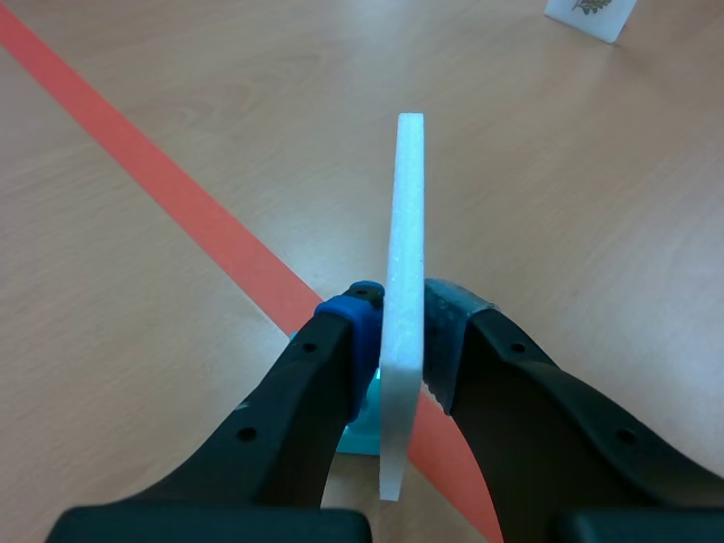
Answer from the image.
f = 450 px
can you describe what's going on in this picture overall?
two dark jaws with blueish tips are on either side of a thin, pale slab above a wood-look surface. a red stripe runs diagonally across the surface, and there's something teal beneath the slab. a white item with a small plant-like picture is partly in view at the top right.
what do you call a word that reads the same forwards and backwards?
it's called a palindrome.
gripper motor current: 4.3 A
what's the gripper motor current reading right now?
4.3 A
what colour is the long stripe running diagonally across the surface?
red, slightly orangey
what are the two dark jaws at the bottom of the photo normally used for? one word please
gripping
Which sits further from the lens, the surface at (482, 105) or the point located at (404, 273)?
The surface at (482, 105).
